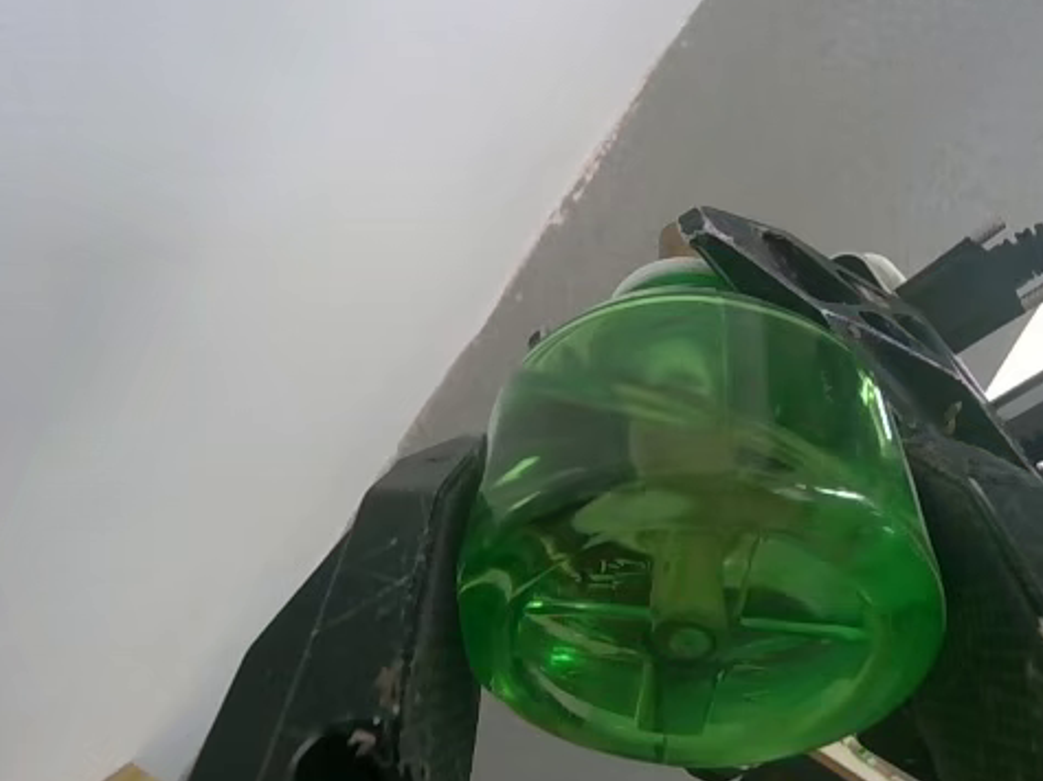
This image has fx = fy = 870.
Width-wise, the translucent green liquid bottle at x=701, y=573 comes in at 4.1 cm.
